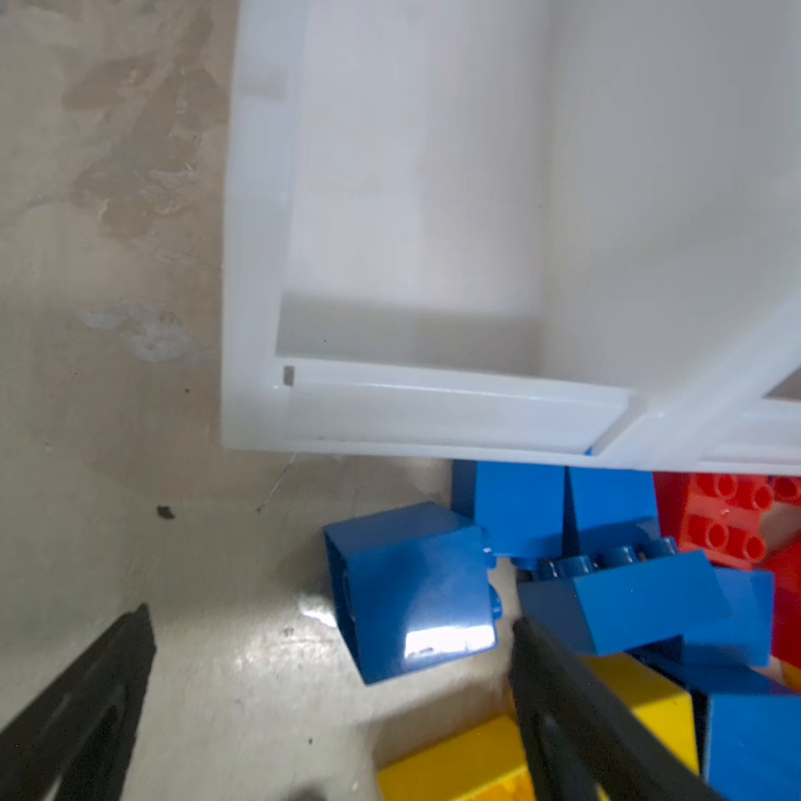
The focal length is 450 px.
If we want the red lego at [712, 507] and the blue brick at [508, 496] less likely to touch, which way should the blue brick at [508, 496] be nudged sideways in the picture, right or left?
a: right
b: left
b
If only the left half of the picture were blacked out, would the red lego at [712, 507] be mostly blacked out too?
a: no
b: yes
a
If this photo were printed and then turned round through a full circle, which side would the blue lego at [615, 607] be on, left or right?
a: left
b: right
b
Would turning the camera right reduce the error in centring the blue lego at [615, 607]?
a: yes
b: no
a
